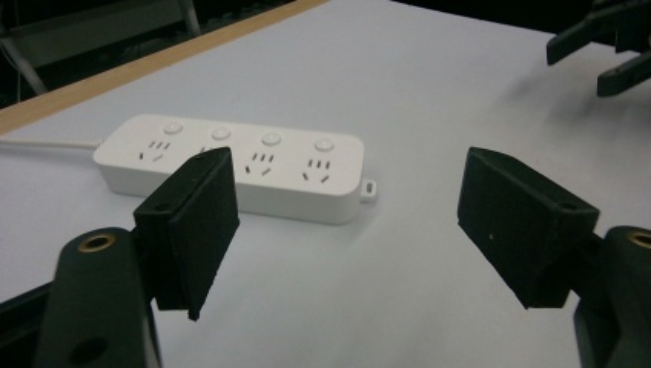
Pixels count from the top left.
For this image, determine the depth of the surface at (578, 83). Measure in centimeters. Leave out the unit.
38.8
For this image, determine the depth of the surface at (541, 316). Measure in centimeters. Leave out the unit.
19.4
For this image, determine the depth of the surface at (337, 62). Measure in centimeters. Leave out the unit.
42.7
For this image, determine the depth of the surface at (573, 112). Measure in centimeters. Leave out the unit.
34.4
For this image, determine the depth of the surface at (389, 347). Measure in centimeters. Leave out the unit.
18.3
